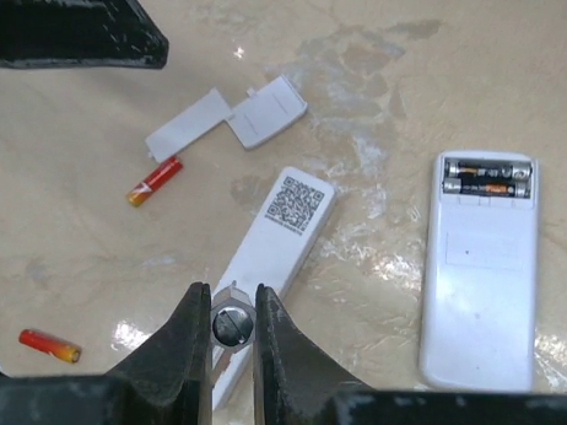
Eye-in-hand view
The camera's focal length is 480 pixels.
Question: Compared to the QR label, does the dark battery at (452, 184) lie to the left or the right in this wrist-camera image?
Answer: right

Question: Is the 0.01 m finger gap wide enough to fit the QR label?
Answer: nope

